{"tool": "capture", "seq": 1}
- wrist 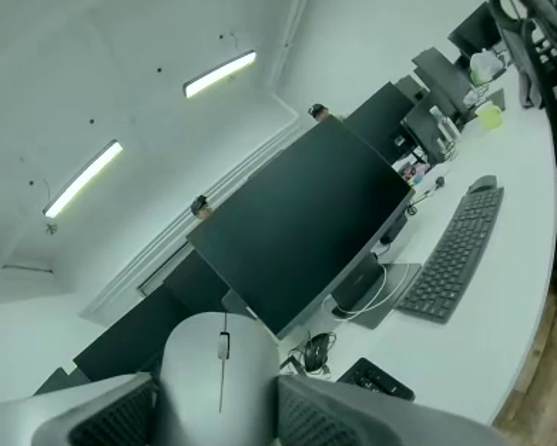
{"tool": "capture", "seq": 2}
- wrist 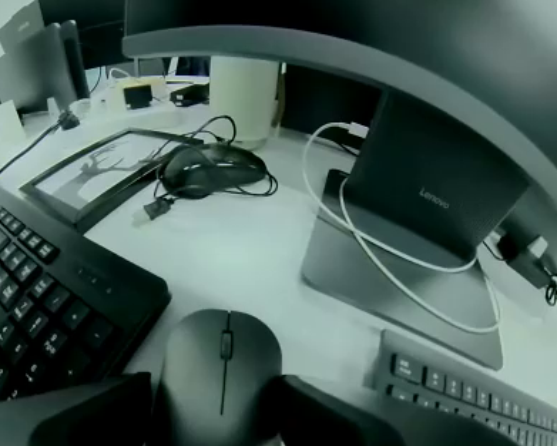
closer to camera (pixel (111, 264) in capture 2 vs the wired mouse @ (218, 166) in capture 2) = pixel (111, 264) in capture 2
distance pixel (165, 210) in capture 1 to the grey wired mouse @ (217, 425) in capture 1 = 3.51 m
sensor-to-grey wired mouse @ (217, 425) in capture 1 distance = 0.07 m
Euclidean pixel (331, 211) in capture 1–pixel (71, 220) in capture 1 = 3.63 m
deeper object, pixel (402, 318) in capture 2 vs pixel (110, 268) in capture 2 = pixel (402, 318) in capture 2
